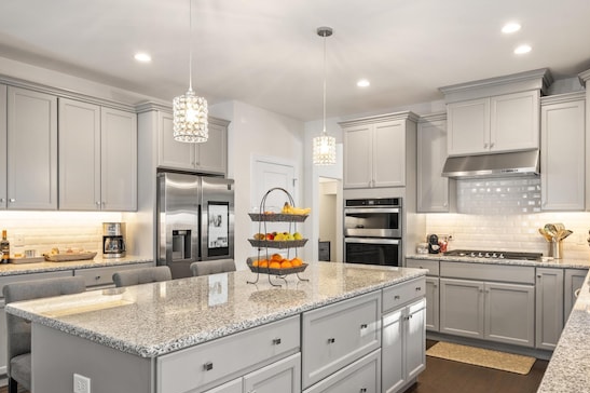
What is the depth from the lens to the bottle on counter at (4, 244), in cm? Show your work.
Opposite edges: (4, 229), (4, 264)
Real span parallel to the image plane ≈ 29.5 cm
Apparent span = 264 - 229 = 35 px
Focal length ≈ 440 px
Distance from the camera = focal length × real span / apparent span = 440 × 29.5 / 35 = 370.9 cm
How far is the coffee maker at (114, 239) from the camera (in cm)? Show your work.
Opposite edges: (114, 222), (114, 257)
Real span parallel to the image plane ≈ 35.9 cm
Apparent span = 257 - 222 = 35 px
Distance from the camera = focal length × real span / apparent span = 440 × 35.9 / 35 = 451.3 cm
